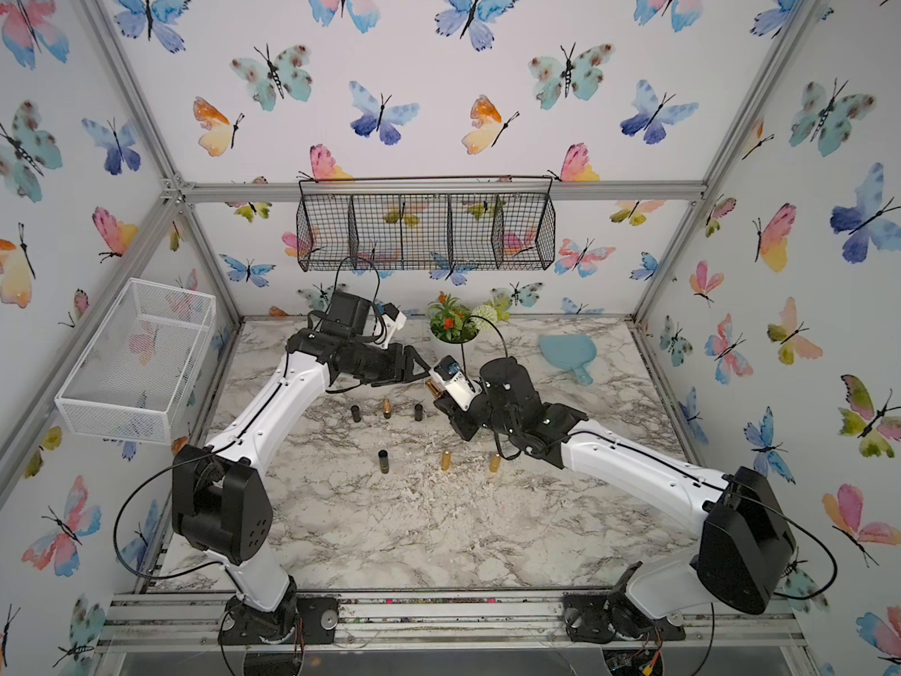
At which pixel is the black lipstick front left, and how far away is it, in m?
(384, 464), 0.905 m
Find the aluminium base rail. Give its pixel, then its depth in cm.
(458, 618), 76.7 cm
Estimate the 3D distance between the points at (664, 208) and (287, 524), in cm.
110.4
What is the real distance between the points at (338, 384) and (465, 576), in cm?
53.5
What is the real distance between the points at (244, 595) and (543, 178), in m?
0.972
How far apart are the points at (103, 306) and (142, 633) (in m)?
0.572
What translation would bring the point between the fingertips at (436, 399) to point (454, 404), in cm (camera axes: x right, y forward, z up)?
2.6, -9.4, 0.1
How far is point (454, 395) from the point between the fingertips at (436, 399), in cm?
10.3
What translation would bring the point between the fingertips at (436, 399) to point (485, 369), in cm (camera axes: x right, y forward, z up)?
6.7, -16.5, 6.3
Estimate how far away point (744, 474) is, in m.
0.461
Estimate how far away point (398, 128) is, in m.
0.877
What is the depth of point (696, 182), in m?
0.959
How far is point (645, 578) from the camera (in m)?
0.610
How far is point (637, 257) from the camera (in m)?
1.118
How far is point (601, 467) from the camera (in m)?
0.541
